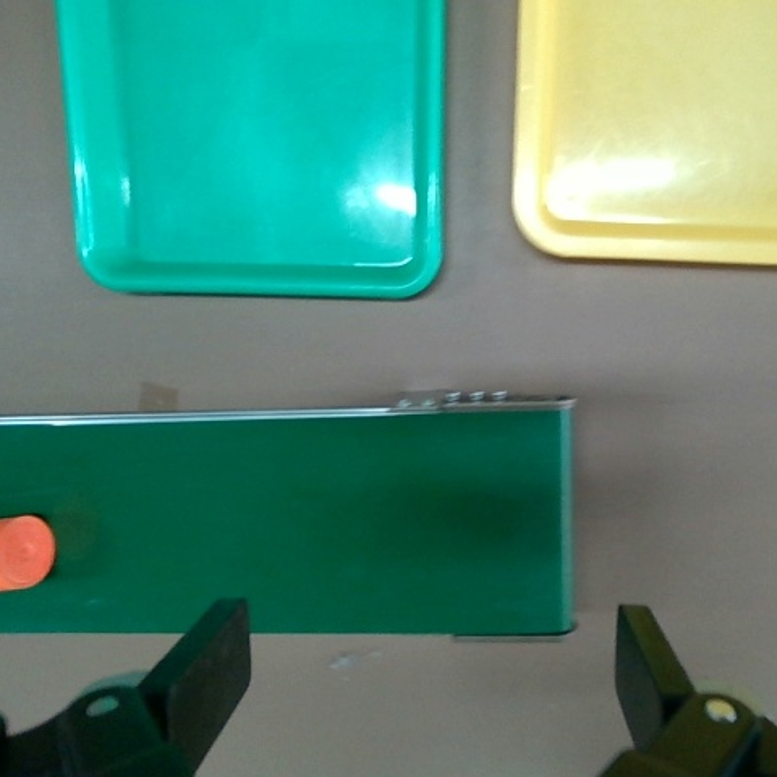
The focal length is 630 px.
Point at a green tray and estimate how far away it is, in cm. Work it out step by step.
Position in the image: (258, 138)
Edge pixels: (70, 148), (441, 148)
Span in the image = 441 - 70 = 371 px
True span ≈ 25.1 cm
Distance from the camera = focal length * true span / span in the image = 630 * 25.1 / 371 = 42.6 cm
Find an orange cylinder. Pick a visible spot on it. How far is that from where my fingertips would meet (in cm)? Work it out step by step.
Where the fingertips would meet: pixel (438, 619), depth ≈ 16.4 cm
Orange cylinder: pixel (7, 554), depth ≈ 39.0 cm
Forward = object depth - fingertip depth = 39.0 - 16.4 = 22.6 cm
Right of the fingertips ≈ -28.7 cm
Down from the fingertips ≈ 4.3 cm
Straight-line distance = sqrt(forward^2 + right^2 + down^2) = sqrt(22.6^2 + (-28.7)^2 + 4.3^2) = 36.8 cm
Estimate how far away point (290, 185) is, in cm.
43.6
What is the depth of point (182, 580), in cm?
41.6
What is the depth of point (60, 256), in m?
0.456
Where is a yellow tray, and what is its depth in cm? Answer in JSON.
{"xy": [693, 130], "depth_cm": 41.2}
